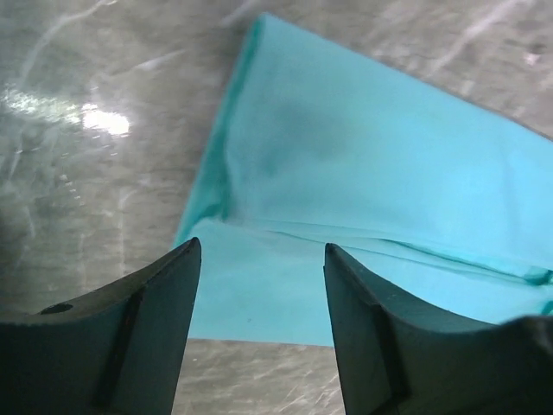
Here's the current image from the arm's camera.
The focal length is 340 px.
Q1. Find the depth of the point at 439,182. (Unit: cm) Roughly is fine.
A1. It's roughly 25 cm from the lens.

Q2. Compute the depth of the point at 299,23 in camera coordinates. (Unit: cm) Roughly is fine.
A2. Looks like 17 cm.

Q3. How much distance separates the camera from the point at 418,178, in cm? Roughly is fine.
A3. Depth: 24 cm.

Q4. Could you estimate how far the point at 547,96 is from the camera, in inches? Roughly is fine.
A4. The point at 547,96 sits about 9 in away.

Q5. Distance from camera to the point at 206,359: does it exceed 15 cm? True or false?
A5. true

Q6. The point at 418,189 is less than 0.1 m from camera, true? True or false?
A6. false

